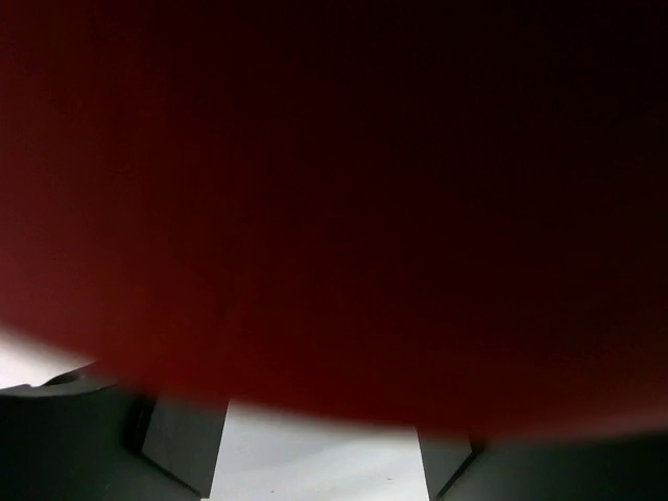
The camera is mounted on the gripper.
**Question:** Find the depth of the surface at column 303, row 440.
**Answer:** Close to 17.9 centimetres.

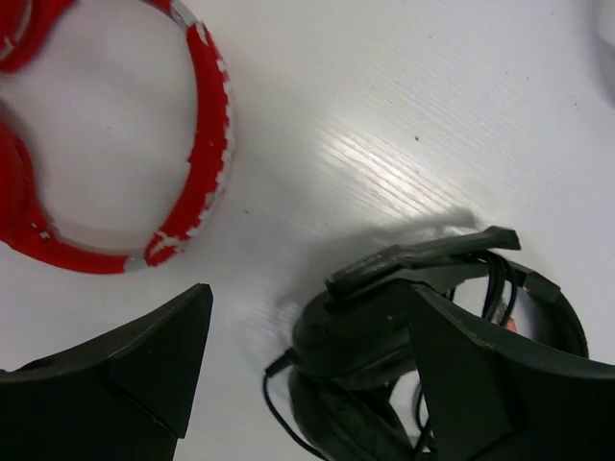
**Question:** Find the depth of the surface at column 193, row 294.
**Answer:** Close to 12.6 centimetres.

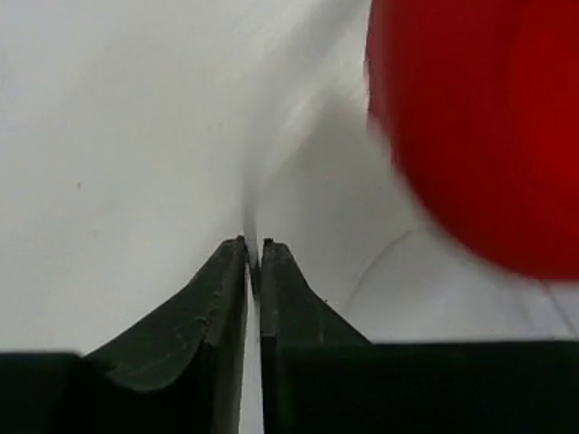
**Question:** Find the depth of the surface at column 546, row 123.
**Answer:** Close to 10.4 centimetres.

